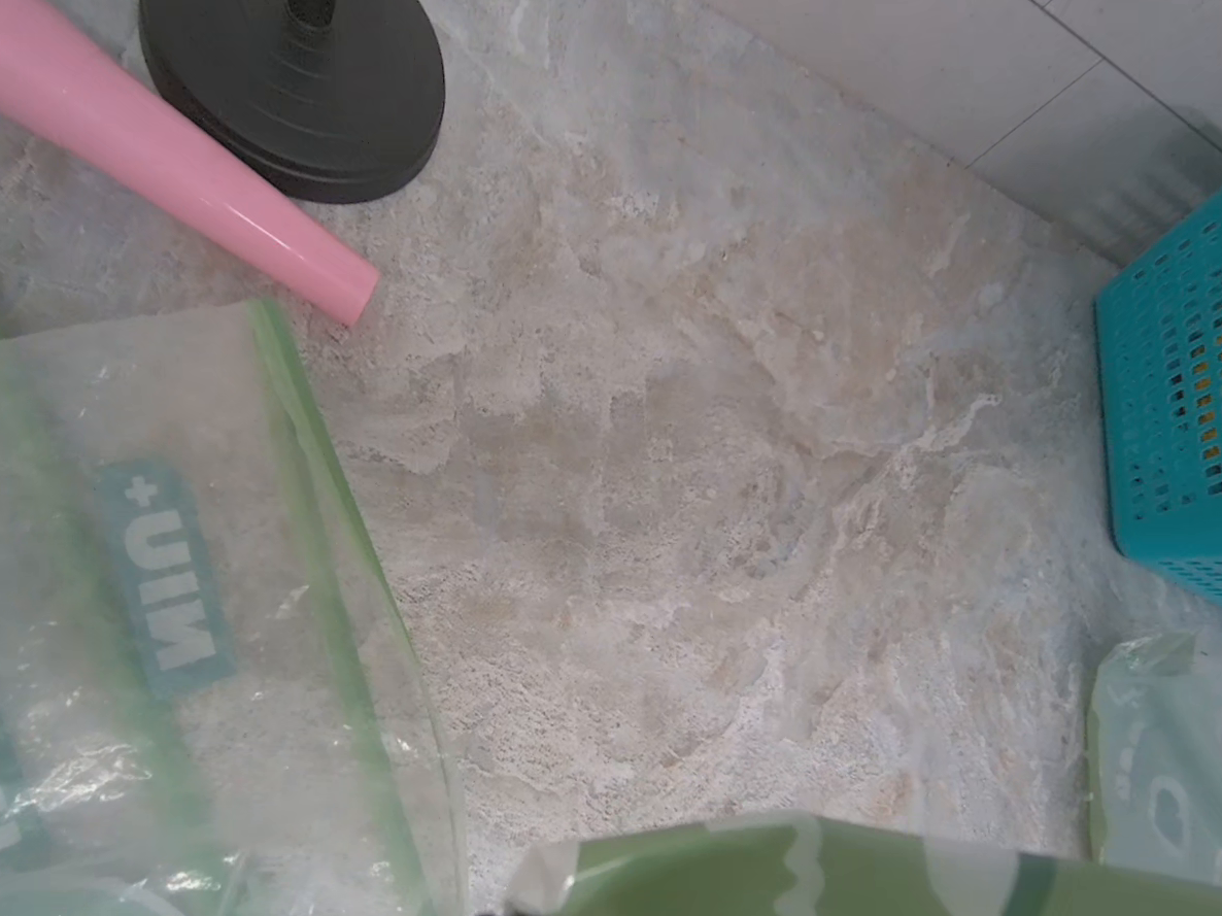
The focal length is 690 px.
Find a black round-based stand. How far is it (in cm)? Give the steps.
Pixel: (287, 36)
Edge pixels: (144, 52), (440, 52)
Size in the image = 440 - 144 = 296 px
Actual size ≈ 10.9 cm
Distance = focal length × actual size / size in the image = 690 × 10.9 / 296 = 25.4 cm
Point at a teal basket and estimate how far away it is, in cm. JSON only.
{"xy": [1221, 496], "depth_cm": 37.6}
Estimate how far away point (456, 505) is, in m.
0.26
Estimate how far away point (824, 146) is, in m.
0.39
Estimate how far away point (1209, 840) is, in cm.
40.7
